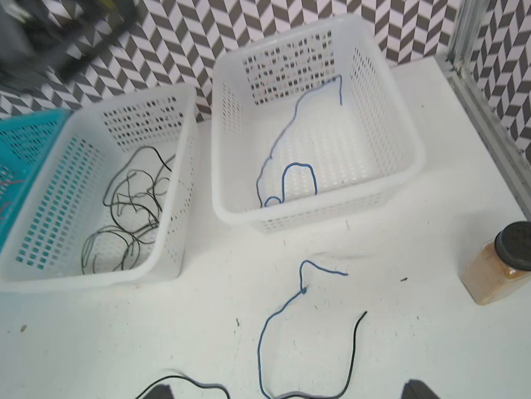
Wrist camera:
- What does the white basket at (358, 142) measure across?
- 26.5 cm
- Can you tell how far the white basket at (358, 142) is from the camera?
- 46.4 cm
